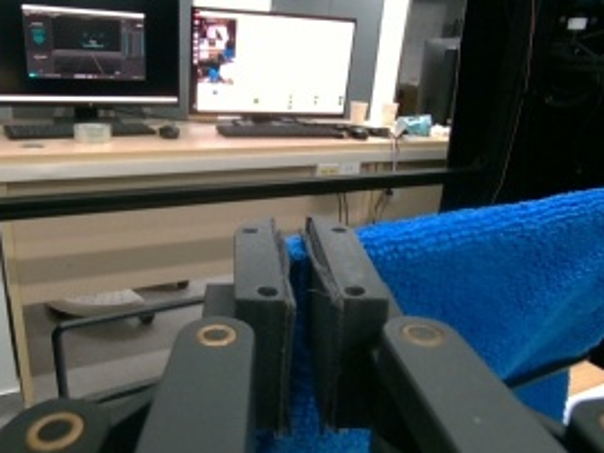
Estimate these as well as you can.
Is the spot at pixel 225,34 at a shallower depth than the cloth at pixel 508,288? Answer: No.
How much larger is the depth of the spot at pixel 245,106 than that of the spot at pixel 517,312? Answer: 1.57 m.
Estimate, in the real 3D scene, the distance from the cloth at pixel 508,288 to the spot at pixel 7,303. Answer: 1.31 m.
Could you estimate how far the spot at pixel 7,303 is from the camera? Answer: 1.15 m.
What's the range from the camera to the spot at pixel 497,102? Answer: 1.48 m.
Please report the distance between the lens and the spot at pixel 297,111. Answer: 1.82 m.
